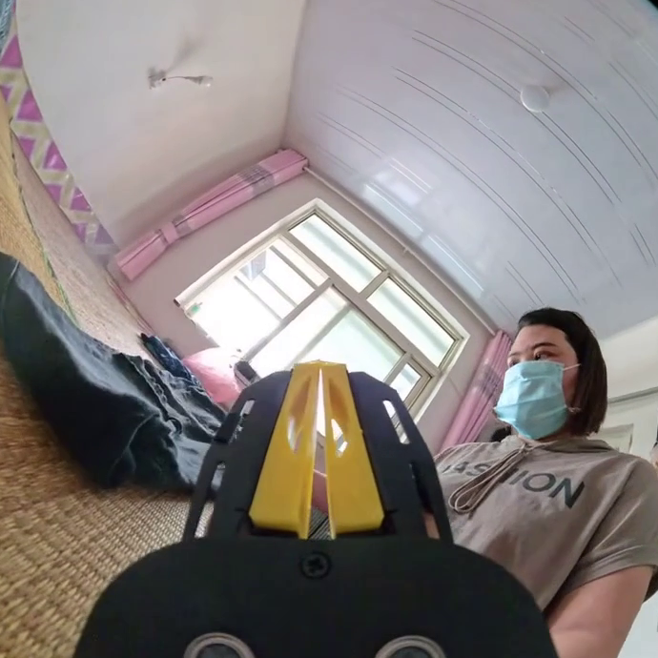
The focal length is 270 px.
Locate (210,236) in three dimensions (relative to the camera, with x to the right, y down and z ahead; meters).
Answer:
(-1.069, -0.856, 2.250)

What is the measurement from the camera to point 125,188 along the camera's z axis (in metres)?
1.602

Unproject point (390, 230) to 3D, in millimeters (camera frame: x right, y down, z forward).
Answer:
(639, -1038, 2693)

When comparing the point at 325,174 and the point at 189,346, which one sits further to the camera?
the point at 325,174

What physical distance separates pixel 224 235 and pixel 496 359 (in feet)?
9.510

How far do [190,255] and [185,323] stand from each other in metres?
0.631

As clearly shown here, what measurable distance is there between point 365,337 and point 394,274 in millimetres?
757

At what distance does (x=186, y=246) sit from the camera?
2.137 m

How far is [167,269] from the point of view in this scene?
79.98 inches

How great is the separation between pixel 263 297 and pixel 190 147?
1501mm

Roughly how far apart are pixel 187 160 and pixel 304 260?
143.6 cm

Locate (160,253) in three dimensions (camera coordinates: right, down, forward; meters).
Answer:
(-1.446, -0.689, 2.028)

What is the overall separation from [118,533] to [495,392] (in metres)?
2.879

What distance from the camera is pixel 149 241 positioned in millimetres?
1889

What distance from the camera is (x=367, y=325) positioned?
2524mm

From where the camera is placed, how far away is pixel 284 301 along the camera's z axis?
2.392 m

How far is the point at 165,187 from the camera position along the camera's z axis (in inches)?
76.36

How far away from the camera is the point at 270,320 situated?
229.6 cm

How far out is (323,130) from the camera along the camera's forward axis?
7.433ft

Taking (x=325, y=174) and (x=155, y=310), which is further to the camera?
(x=325, y=174)
